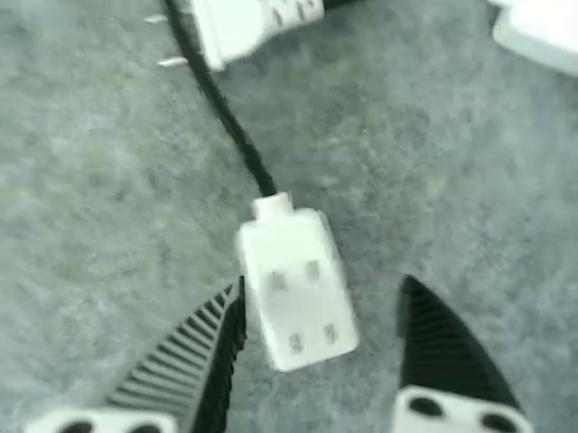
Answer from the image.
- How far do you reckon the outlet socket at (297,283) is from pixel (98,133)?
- It comes to 8.3 cm.
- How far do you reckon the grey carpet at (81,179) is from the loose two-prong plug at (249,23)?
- It comes to 7.6 cm.
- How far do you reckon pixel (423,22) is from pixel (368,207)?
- It comes to 6.7 cm.
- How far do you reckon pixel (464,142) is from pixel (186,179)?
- It comes to 10.2 cm.
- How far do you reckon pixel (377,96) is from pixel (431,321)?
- It comes to 8.0 cm.
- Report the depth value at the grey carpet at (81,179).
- About 14.0 cm from the camera.
